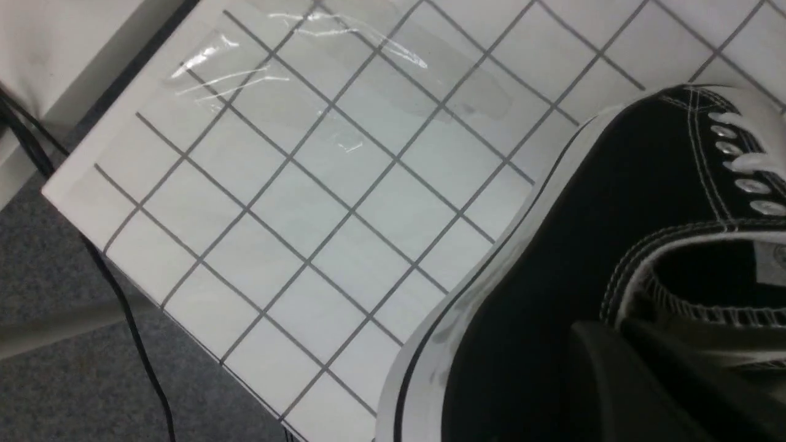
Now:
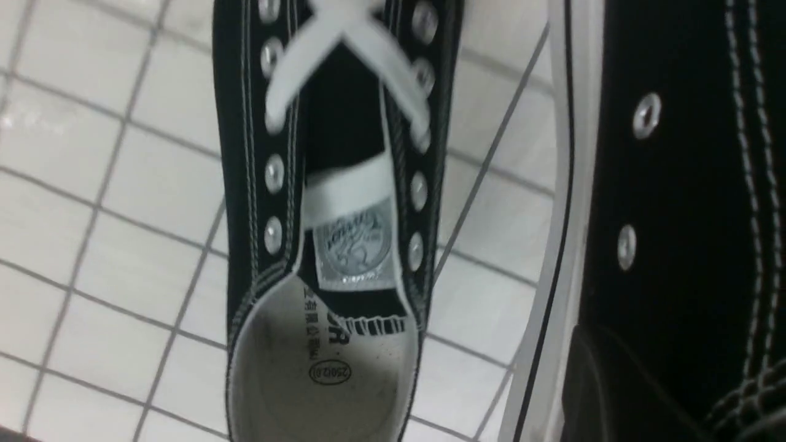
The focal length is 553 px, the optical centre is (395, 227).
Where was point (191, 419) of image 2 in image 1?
[353, 393]
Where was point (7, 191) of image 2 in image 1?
[294, 186]
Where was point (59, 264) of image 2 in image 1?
[308, 247]
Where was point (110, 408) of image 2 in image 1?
[298, 364]
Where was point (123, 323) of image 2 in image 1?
[334, 304]
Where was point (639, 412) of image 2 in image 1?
on the gripper
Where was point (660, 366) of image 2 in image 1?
on the gripper
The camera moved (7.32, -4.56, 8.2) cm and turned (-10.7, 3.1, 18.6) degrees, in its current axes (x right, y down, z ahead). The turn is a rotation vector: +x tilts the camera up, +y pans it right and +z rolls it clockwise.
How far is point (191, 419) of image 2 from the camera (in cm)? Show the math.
In image 1: (353, 393)
Lens distortion: small
Corrected for the turn = (353, 393) rotated by (10.7, -3.1, -18.6) degrees = (362, 296)
Disparity in x = 362 − 191 = 171 px
Pixels from centre = 362 − 395 = -33 px
Depth = (focal length × move right − pixels from centre × move ahead) ÷ disparity = (553 × 7.32 − (-33) × 8.2) ÷ 171 = (4047.96 − (-270.6)) ÷ 171 = 4318.56 ÷ 171 = 25.3 cm
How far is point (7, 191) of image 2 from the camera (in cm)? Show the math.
In image 1: (294, 186)
Lens distortion: small
Corrected for the turn = (294, 186) rotated by (10.7, -3.1, -18.6) degrees = (235, 121)
Disparity in x = 235 − 7 = 228 px
Pixels from centre = 235 − 395 = -160 px
Depth = (focal length × move right − pixels from centre × move ahead) ÷ disparity = (553 × 7.32 − (-160) × 8.2) ÷ 228 = (4047.96 − (-1312)) ÷ 228 = 5359.96 ÷ 228 = 23.5 cm
